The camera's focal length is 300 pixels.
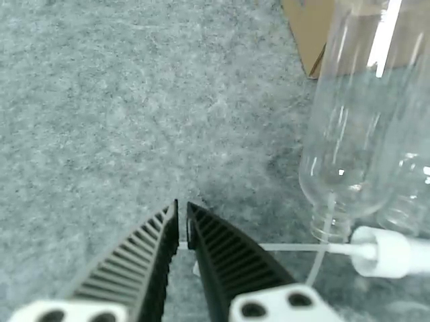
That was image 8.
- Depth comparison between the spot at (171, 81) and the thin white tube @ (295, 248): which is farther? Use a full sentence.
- Seen from the camera, of the spot at (171, 81) and the thin white tube @ (295, 248) the further one is the spot at (171, 81).
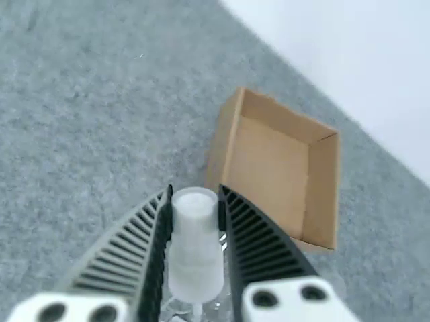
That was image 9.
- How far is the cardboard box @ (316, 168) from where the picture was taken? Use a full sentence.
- Along the camera's viewing axis, the cardboard box @ (316, 168) is 38.4 cm out.
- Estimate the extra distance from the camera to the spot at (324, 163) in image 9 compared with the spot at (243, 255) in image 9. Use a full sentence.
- The distance from the camera to the spot at (324, 163) in image 9 minus the distance to the spot at (243, 255) in image 9 comes out to 28.5 cm.
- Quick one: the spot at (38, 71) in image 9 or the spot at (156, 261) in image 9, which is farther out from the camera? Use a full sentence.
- Out of the spot at (156, 261) in image 9 and the spot at (38, 71) in image 9, the one further from the camera is the spot at (38, 71) in image 9.
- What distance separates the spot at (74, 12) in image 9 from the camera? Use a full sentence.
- Along the camera's viewing axis, the spot at (74, 12) in image 9 is 31.0 cm out.
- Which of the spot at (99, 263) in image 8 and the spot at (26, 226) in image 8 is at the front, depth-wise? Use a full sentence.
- From the camera's viewpoint, the closer of the spot at (99, 263) in image 8 and the spot at (26, 226) in image 8 is the spot at (99, 263) in image 8.
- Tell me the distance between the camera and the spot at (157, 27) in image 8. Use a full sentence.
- The spot at (157, 27) in image 8 lies at roughly 17.6 cm from the camera.
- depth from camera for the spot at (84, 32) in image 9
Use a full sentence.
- The picture puts the spot at (84, 32) in image 9 at a depth of 31.0 cm.
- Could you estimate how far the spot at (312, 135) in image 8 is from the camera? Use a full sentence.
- The z-distance from the camera to the spot at (312, 135) in image 8 is 15.6 cm.
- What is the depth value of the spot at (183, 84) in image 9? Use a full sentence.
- The camera's distance to the spot at (183, 84) in image 9 comes out to 33.6 cm.
